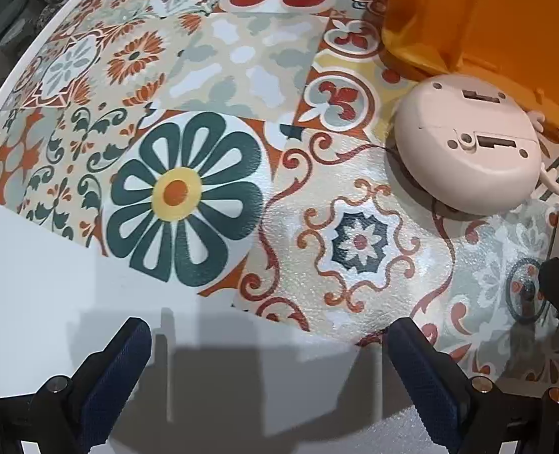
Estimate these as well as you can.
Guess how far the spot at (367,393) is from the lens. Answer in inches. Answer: 4.4 in
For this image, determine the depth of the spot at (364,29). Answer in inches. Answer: 6.6 in
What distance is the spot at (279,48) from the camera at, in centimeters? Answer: 17.0 cm
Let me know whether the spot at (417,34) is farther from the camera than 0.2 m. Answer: no
